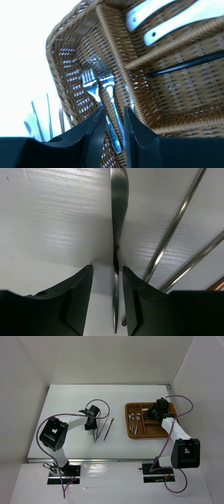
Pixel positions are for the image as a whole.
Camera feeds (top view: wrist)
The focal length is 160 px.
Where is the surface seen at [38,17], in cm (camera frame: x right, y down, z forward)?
(-16.0, -14.5, 36.7)

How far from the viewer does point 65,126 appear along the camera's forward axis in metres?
0.37

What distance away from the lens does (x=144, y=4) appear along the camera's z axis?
0.21 m

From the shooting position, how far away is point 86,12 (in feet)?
0.71

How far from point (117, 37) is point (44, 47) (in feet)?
0.74

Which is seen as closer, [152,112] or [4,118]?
[152,112]

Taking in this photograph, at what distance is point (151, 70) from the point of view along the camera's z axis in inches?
9.13

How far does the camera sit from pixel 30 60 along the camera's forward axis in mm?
410

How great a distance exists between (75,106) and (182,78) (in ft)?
0.55

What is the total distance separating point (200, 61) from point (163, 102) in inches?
2.84

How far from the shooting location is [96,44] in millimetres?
277

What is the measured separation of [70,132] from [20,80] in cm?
43.1

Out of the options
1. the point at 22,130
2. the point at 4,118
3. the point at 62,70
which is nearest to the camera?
the point at 62,70

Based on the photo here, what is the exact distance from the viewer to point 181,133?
0.732 ft

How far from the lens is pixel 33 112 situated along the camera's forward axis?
438mm

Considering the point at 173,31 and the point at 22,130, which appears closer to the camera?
the point at 173,31

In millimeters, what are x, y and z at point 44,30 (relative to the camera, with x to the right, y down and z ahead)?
(-145, -114, 362)
